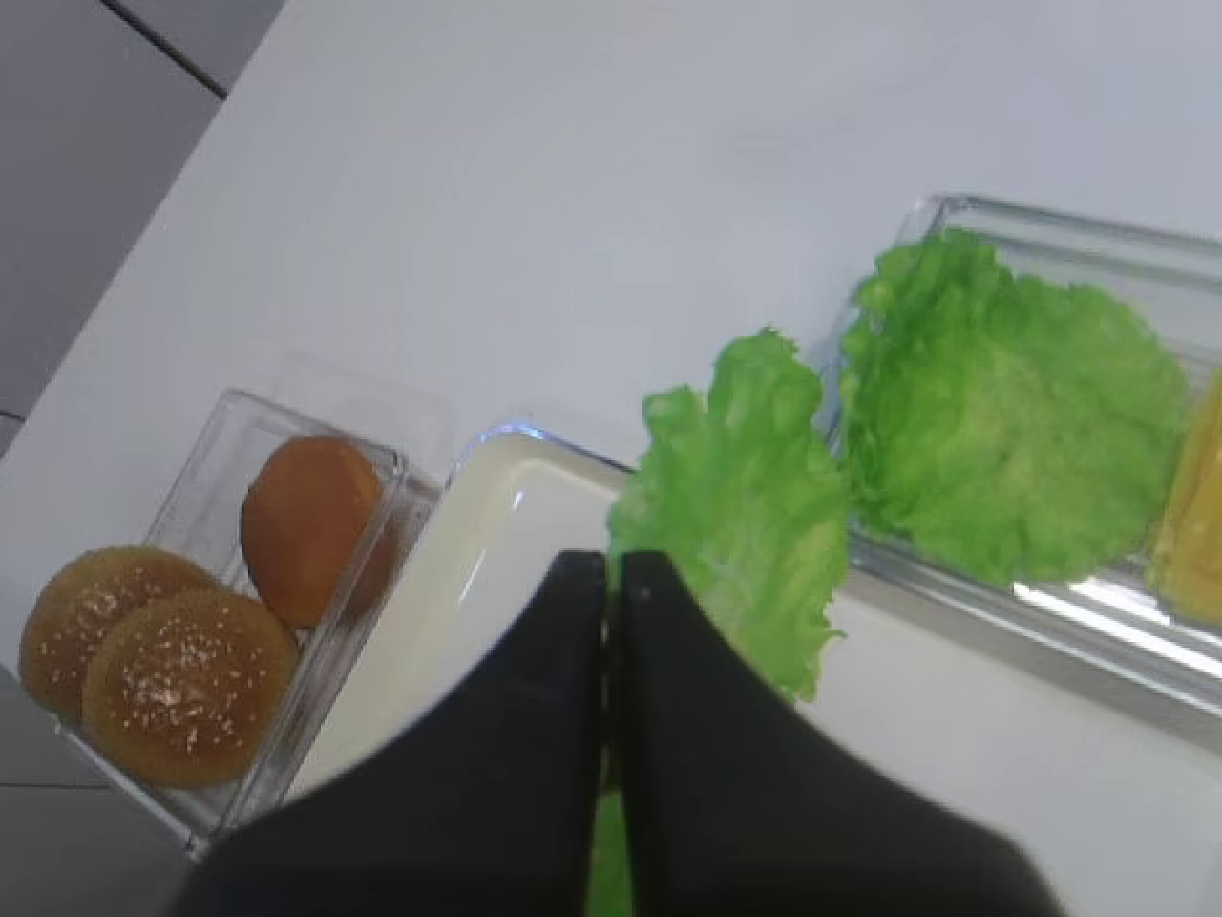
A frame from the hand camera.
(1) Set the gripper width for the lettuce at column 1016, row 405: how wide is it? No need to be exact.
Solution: 12 centimeters
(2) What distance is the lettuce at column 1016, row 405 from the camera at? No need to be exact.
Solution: 33 centimeters
